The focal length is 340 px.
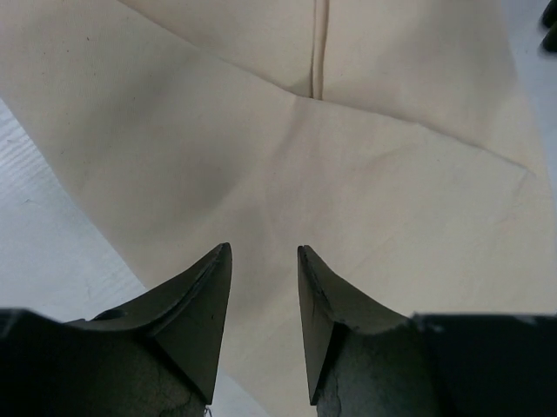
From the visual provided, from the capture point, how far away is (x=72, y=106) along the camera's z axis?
0.547 feet

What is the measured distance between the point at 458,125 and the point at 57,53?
248 millimetres

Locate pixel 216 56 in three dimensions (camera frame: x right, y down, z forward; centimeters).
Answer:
(-3.3, -8.5, 18.5)

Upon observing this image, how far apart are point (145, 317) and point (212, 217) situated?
0.145 meters

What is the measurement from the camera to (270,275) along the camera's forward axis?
0.236 m

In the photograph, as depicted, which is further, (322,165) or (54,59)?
(322,165)

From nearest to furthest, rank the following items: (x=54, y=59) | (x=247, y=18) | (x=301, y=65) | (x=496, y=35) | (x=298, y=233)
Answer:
(x=54, y=59), (x=247, y=18), (x=301, y=65), (x=298, y=233), (x=496, y=35)

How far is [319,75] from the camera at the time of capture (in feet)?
0.694

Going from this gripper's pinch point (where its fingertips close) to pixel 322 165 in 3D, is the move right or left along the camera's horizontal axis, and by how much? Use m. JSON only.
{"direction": "right", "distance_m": 0.035}

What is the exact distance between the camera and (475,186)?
254 millimetres

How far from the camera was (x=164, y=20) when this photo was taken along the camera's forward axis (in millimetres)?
170

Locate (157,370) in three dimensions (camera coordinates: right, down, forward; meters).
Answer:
(-0.021, 0.028, 0.060)

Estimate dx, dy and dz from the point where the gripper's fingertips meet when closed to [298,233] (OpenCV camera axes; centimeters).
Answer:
(2.0, -0.3, 8.1)

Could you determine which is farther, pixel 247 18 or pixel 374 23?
pixel 374 23

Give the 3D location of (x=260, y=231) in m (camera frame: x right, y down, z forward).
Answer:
(-0.011, 0.013, 0.225)

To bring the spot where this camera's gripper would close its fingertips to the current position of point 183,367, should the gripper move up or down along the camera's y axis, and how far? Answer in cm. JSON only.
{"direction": "down", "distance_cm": 1.7}

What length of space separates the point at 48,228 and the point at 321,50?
0.186 metres

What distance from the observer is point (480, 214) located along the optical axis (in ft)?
0.848

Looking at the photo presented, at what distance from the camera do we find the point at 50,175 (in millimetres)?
173

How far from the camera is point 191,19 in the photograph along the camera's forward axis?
0.174 meters

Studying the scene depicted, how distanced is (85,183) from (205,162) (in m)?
0.065

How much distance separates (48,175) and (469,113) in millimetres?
271

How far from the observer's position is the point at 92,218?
0.615 ft

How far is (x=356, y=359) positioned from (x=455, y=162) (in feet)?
0.781

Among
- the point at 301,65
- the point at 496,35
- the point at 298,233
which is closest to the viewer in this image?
the point at 301,65

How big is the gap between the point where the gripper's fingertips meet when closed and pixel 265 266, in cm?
8.5

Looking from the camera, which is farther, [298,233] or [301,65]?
[298,233]
